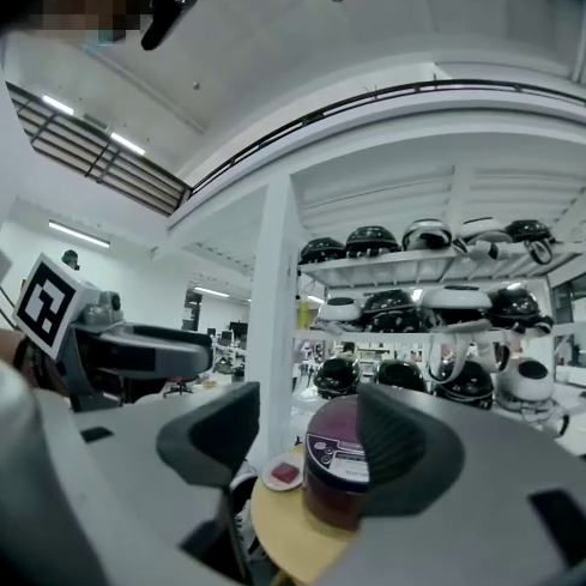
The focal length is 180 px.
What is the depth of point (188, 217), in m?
2.142
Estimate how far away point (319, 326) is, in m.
1.040
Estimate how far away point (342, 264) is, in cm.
102.5
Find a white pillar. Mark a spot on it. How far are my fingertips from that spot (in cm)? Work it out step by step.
Where the fingertips would meet: pixel (298, 377), depth ≈ 10.7 cm
White pillar: pixel (272, 307), depth ≈ 106.6 cm
Forward = object depth - fingertip depth = 106.6 - 10.7 = 95.9 cm
Right of the fingertips ≈ -21.2 cm
Down from the fingertips ≈ 3.7 cm
Straight-line distance = sqrt(forward^2 + right^2 + down^2) = sqrt(95.9^2 + (-21.2)^2 + 3.7^2) = 98.3 cm
